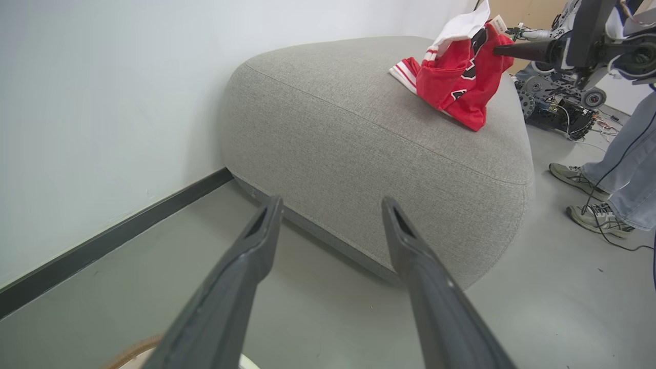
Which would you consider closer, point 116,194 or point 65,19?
point 65,19

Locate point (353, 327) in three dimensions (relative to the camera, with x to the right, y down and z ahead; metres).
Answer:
(0.043, 0.239, 0.444)

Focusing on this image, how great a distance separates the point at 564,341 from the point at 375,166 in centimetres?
59.1

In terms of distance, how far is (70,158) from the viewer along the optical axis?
0.32 meters

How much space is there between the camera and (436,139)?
13.15 inches

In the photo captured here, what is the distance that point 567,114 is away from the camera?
157.3 cm

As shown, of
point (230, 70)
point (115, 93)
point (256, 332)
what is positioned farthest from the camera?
point (230, 70)

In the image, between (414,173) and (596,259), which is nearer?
(414,173)

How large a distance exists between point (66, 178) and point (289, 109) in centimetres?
32.4

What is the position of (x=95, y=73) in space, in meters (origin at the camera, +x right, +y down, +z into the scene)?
(-0.296, -0.154, 0.295)

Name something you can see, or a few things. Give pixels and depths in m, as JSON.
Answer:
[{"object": "grey seat", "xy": [359, 118], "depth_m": 0.351}]

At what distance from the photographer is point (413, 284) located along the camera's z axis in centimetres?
8.6

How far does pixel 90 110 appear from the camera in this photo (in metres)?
0.31

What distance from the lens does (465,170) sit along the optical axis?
32.0cm

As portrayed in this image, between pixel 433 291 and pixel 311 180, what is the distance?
342 millimetres

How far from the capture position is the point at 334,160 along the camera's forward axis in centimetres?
37.1

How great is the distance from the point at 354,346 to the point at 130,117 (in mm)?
512

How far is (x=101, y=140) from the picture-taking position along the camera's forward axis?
337mm
